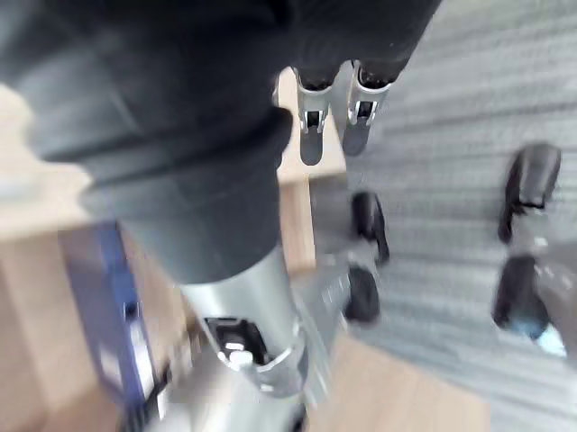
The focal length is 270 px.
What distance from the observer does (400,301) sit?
27.61 inches

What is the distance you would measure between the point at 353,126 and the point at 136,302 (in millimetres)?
509

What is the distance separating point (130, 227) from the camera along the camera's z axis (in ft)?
0.354

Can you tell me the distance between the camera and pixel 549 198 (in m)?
0.489

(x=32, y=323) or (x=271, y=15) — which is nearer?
(x=271, y=15)

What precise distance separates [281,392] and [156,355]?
16.98 inches

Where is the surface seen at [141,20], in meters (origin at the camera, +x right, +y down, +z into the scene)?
(-0.027, -0.041, 0.053)

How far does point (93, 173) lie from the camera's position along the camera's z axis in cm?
8.9

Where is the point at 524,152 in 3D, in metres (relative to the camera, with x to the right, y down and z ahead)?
(0.445, -0.135, 0.494)

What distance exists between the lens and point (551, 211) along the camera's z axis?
19.36 inches

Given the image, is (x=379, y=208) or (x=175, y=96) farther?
(x=379, y=208)

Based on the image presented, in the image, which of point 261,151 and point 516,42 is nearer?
point 261,151

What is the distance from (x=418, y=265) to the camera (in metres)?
0.656

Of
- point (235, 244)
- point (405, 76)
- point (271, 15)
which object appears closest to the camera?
point (271, 15)

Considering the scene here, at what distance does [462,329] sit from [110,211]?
0.762 meters

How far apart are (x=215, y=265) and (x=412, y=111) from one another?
611 millimetres

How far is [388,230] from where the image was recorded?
676 mm

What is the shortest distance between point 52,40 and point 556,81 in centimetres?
68.1

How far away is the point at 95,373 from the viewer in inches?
25.41

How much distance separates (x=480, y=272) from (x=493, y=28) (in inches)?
18.40

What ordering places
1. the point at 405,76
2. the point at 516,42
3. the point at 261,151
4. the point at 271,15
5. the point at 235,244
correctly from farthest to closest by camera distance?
the point at 405,76
the point at 516,42
the point at 235,244
the point at 261,151
the point at 271,15

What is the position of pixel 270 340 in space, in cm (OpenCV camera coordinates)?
(-0.7, 7.0, 16.6)

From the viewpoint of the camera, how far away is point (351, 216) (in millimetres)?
720
